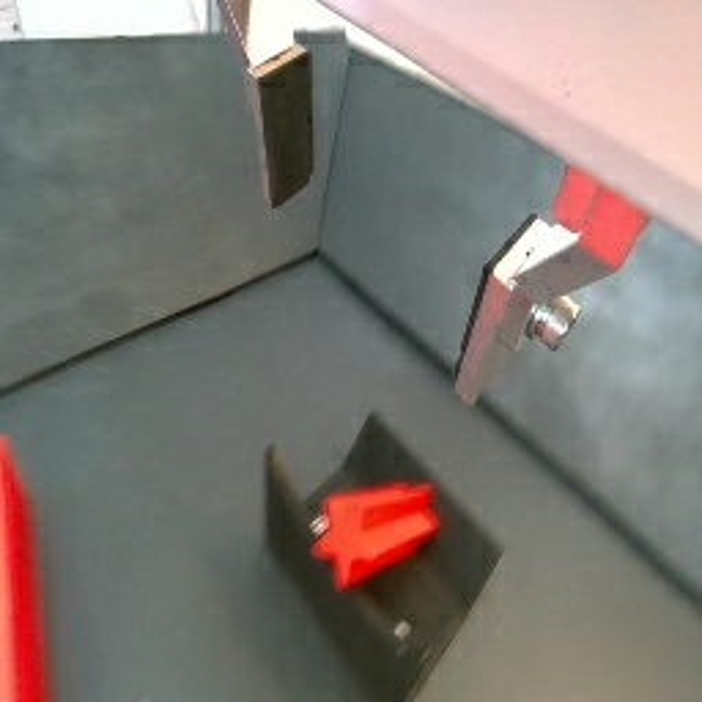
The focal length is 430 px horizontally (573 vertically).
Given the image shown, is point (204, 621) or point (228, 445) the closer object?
point (204, 621)

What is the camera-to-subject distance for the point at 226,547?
29.4 centimetres

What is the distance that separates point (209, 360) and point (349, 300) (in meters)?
0.17

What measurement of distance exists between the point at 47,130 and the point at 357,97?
0.35 meters

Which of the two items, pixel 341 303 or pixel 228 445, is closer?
pixel 228 445

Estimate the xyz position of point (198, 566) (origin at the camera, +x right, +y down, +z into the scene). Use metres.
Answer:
(-0.095, 0.106, 0.283)

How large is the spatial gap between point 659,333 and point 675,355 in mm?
18

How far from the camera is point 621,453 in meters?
0.35

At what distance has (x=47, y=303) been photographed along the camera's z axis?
361 mm

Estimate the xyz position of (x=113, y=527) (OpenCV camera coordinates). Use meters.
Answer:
(-0.157, 0.089, 0.292)

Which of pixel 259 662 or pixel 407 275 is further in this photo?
pixel 407 275

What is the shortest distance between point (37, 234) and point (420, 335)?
14.03 inches

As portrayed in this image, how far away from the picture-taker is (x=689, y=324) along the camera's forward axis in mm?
351

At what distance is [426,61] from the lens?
0.08 meters

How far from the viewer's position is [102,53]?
1.307 feet

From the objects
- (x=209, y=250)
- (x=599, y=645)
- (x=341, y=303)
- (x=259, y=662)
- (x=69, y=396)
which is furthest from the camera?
(x=341, y=303)

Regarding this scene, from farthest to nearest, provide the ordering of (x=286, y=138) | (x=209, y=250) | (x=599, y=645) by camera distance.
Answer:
(x=209, y=250)
(x=599, y=645)
(x=286, y=138)

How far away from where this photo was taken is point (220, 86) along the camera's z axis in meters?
0.47

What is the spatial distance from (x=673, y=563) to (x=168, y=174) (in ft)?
1.66

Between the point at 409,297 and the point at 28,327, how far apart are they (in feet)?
1.15

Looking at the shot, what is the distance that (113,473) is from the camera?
31.7 centimetres

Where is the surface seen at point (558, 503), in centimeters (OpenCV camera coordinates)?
(17.9, 9.3, 35.5)

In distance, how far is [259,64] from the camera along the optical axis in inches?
5.29
